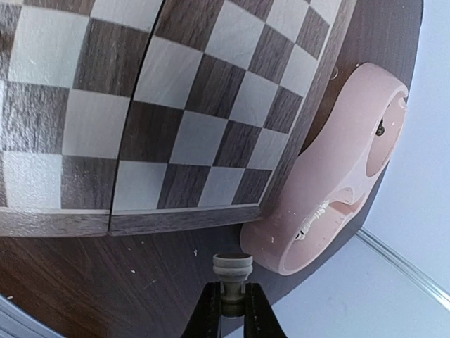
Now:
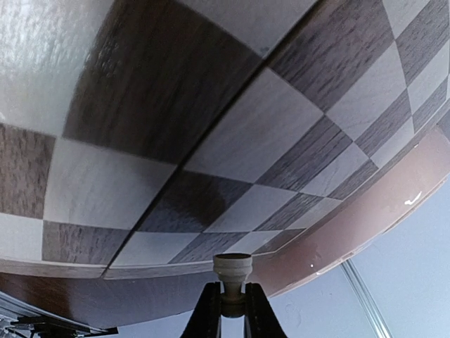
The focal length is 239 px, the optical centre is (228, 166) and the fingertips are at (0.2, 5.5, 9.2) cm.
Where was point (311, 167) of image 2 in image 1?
[222, 94]
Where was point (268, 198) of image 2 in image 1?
[206, 126]
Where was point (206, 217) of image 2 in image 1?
[163, 144]
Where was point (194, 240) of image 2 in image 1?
[166, 173]
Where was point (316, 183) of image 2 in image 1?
[240, 110]
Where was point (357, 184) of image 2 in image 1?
[290, 114]
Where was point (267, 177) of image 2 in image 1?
[191, 104]
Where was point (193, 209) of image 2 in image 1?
[151, 136]
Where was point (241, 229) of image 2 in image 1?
[201, 163]
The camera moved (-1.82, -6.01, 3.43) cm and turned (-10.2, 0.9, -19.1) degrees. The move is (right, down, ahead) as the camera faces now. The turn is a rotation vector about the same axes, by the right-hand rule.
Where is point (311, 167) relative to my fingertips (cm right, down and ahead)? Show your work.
Match in image 1: (222, 94)
Lens distortion: small
With the camera's turn undone = (222, 94) rotated by (10.2, -0.9, 19.1) degrees = (251, 47)
Shift in y = 47 − 167 = -120 px
Pixels from centre = 47 − 166 = -119 px
Depth = (focal length × move down − pixels from centre × move ahead) ÷ shift = (239 × (-6.01) − (-119) × 3.43) ÷ (-120) = (-1436.39 − (-408.17)) ÷ (-120) = -1028.22 ÷ (-120) = 8.6 cm
Right of the camera = (x − centre x) × depth ÷ focal length = (311 − 228) × 8.6 ÷ 239 = 3.0 cm
Down from the camera = (y − centre y) × depth ÷ focal length = (167 − 166) × 8.6 ÷ 239 = 0.0 cm
Offset = (right, down, depth) − fingertips = (3.0, 0.0, 8.6) − (0.2, 5.5, 9.2) = (2.8, -5.5, -0.6) cm
Is that point where the fingertips would close? no
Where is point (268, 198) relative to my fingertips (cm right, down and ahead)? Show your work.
Match in image 1: (206, 126)
Lens distortion: small
With the camera's turn undone = (206, 126) rotated by (10.2, -0.9, 19.1) degrees = (223, 75)
Shift in y = 75 − 198 = -123 px
Pixels from centre = 75 − 166 = -91 px
Depth = (focal length × move down − pixels from centre × move ahead) ÷ shift = (239 × (-6.01) − (-91) × 3.43) ÷ (-123) = (-1436.39 − (-312.13)) ÷ (-123) = -1124.26 ÷ (-123) = 9.1 cm
Right of the camera = (x − centre x) × depth ÷ focal length = (268 − 228) × 9.1 ÷ 239 = 1.5 cm
Down from the camera = (y − centre y) × depth ÷ focal length = (198 − 166) × 9.1 ÷ 239 = 1.2 cm
Offset = (right, down, depth) − fingertips = (1.5, 1.2, 9.1) − (0.2, 5.5, 9.2) = (1.3, -4.3, -0.1) cm
Is that point where the fingertips would close? no
